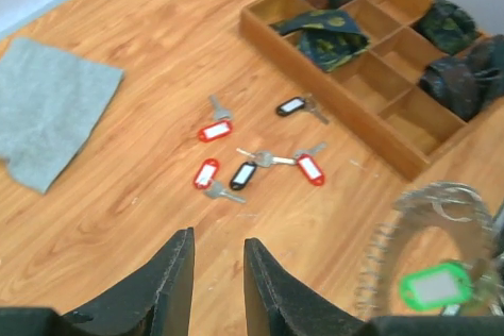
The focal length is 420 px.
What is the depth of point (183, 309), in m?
0.12
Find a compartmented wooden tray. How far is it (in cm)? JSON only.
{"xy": [373, 95], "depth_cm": 60.1}
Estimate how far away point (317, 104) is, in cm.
58.8
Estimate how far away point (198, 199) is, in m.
0.51
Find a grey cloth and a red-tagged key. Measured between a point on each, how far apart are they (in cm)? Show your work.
Grey cloth: at (33, 108), depth ~ 54.3 cm
Red-tagged key: at (203, 180), depth ~ 52.2 cm
Gap in the image plane ~ 24.3 cm
Depth gap = 54.3 - 52.2 = 2.1 cm
Total distance = sqrt(gap in the image plane**2 + depth gap**2) = sqrt(24.3**2 + 2.1**2) = 24.4 cm
